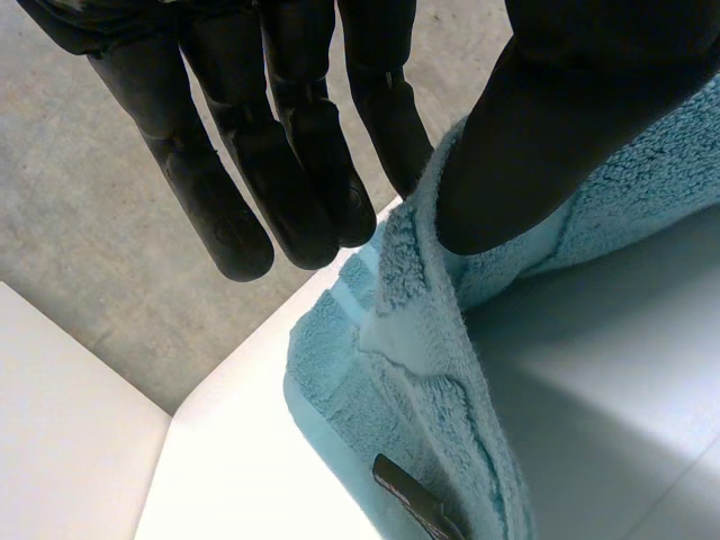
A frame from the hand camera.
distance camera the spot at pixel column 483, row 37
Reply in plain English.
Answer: It's about 25.7 in away.
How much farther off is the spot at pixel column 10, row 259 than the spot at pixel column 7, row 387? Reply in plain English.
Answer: Roughly 4.8 in farther from the camera.
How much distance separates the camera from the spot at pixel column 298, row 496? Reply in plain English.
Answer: The camera is 10.7 in from the spot at pixel column 298, row 496.
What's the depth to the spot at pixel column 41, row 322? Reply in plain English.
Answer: The depth is 21.0 in.
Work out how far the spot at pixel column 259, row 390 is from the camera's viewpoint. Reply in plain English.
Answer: 17.5 in, roughly.
